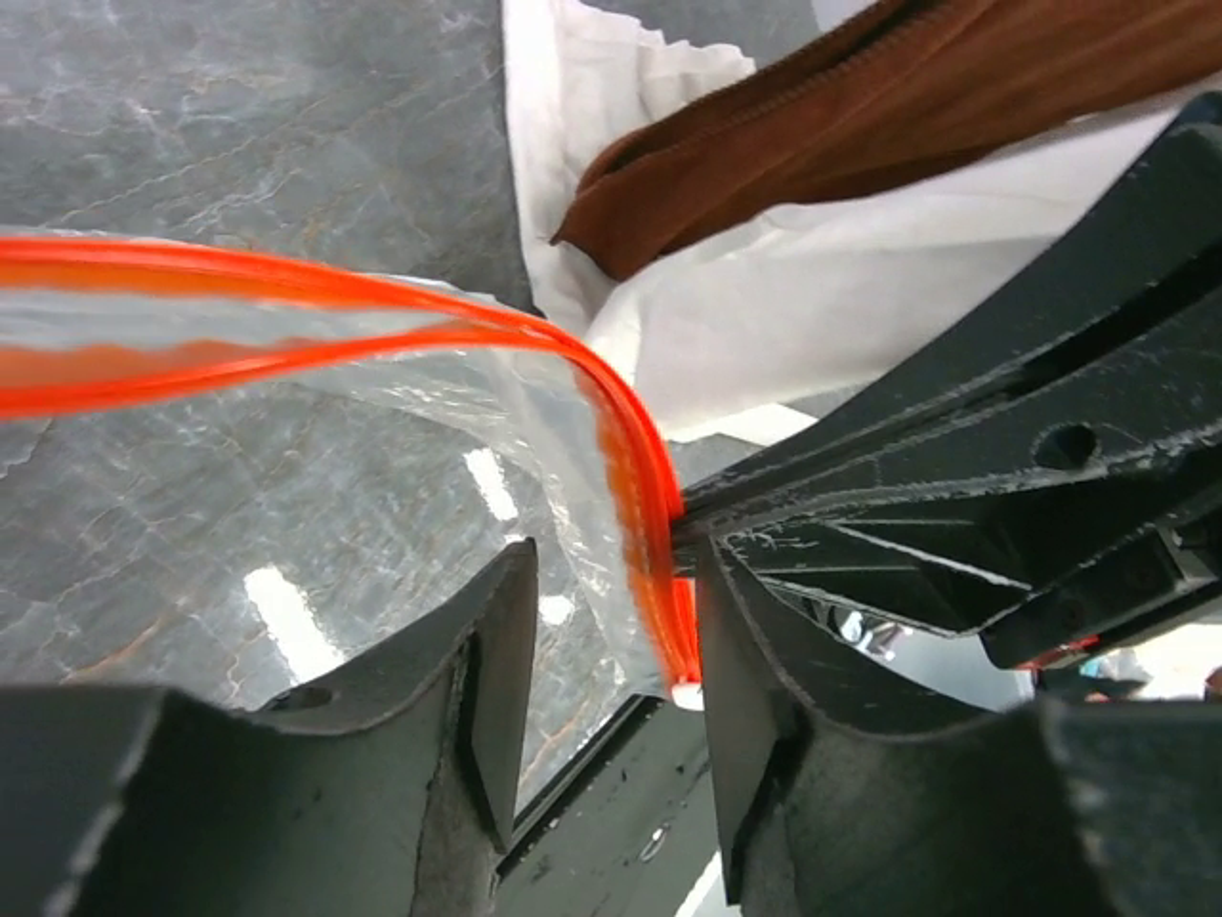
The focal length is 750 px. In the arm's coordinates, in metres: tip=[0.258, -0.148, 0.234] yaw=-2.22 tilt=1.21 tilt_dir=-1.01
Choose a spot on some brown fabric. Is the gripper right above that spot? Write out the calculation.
Brown fabric: pixel (707, 157)
Going straight down, the gripper lands at: (249, 582)
Error right in the image ≈ 0.137 m
Error up in the image ≈ 0.189 m
Image right, in the arm's axes = (cos(yaw), sin(yaw)) = (cos(-2.22), sin(-2.22)) = (-0.605, -0.797)
Image up, in the arm's axes = (-sin(yaw), cos(yaw)) = (0.797, -0.605)
Move = error right * image right + error up * image up = 0.137 * (-0.605, -0.797) + 0.189 * (0.797, -0.605) = (0.068, -0.224) m
New position = tip + move = (0.258, -0.148) + (0.068, -0.224) = (0.326, -0.372) m
Length of the move = sqrt(0.068^2 + (-0.224)^2) = 0.234 m
Lined up (within 0.02 m)? 0.234 >= 0.02, so no
